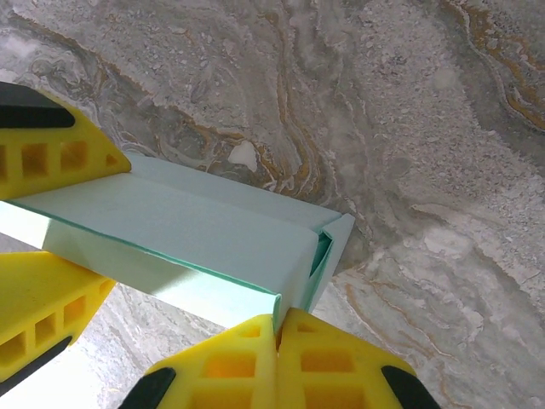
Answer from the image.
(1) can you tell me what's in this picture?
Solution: a long pale mint box sits between yellow gripper fingers on the left, with two more yellow fingertips at the bottom, over a grey-brown marbled surface.
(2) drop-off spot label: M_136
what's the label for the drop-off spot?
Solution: M_136
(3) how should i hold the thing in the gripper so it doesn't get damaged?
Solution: grip it gently by its long sides so the thin walls don't get crushed.
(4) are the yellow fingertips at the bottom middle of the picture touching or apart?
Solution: touching, or very nearly
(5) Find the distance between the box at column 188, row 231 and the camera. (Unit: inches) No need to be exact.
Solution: 4
